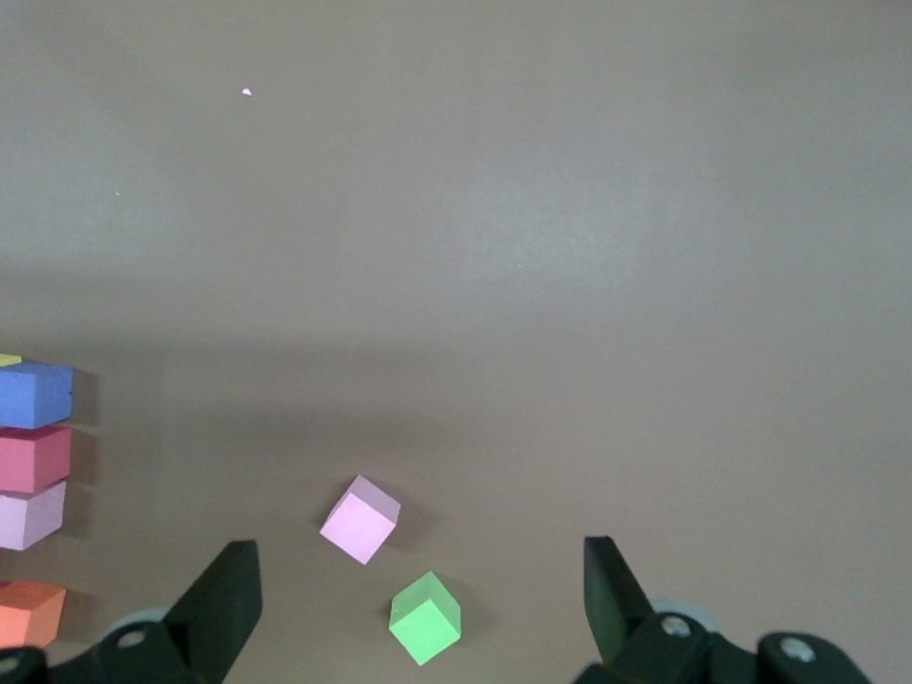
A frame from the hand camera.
[request] How many metres is the digit from the camera along each axis? The axes are x right, y down, z forward; give signed x, y, z.
[reply] (-0.465, 0.141, 0.600)
